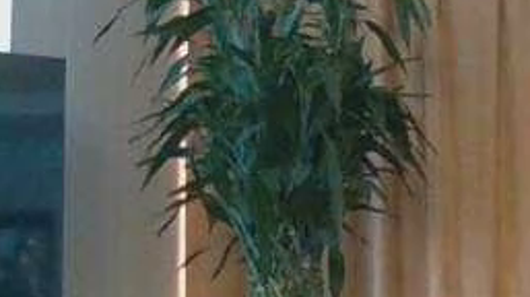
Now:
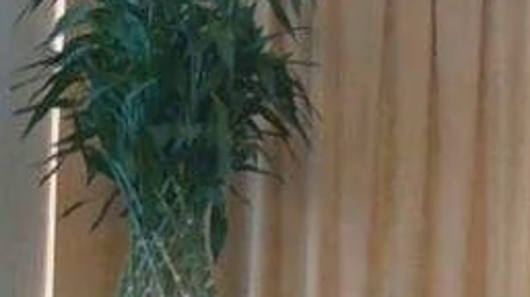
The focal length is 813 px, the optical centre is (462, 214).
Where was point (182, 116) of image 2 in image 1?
[293, 158]
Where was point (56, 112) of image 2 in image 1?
[175, 161]
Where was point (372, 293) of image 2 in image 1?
out of view
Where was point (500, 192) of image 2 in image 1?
out of view
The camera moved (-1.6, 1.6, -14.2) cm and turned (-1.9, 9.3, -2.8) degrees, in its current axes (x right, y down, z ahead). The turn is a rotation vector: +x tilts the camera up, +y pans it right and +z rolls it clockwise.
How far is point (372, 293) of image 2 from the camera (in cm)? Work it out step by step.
Match in image 1: out of view, so can't triangulate
Depth by eye ≈ 270.3 cm
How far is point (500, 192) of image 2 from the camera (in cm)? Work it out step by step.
Match in image 1: out of view, so can't triangulate
Depth by eye ≈ 265.0 cm
